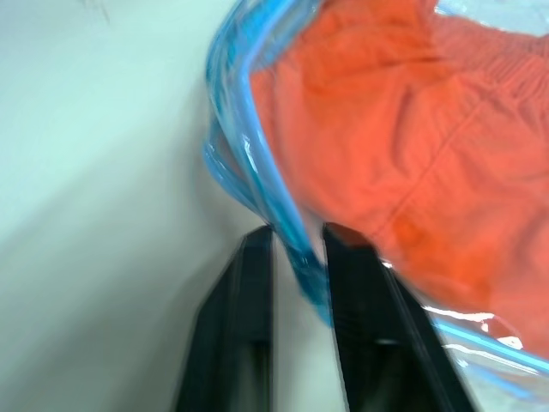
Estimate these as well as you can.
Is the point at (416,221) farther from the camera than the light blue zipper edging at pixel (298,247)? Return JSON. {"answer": true}
